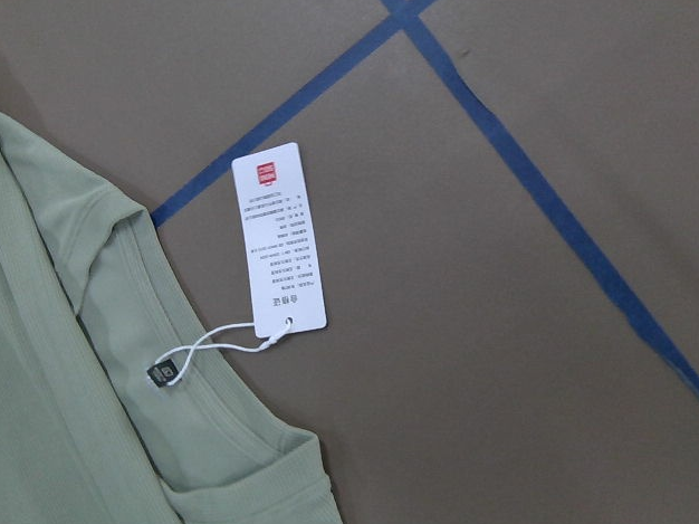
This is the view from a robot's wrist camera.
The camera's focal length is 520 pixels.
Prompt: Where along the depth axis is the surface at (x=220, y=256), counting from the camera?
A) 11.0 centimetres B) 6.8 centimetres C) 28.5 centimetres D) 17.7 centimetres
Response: C

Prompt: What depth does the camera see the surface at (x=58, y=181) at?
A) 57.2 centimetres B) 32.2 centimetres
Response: B

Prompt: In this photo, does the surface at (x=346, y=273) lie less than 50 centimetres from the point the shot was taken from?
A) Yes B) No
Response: A

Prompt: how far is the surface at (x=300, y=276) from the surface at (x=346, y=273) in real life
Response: 2.5 centimetres

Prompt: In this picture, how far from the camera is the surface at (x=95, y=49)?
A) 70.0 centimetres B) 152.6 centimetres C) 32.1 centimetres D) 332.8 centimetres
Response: C

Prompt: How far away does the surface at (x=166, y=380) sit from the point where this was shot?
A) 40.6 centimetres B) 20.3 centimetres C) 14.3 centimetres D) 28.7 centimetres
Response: D

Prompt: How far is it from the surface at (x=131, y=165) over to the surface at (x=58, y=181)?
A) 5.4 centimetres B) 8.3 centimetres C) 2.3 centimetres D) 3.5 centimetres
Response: A

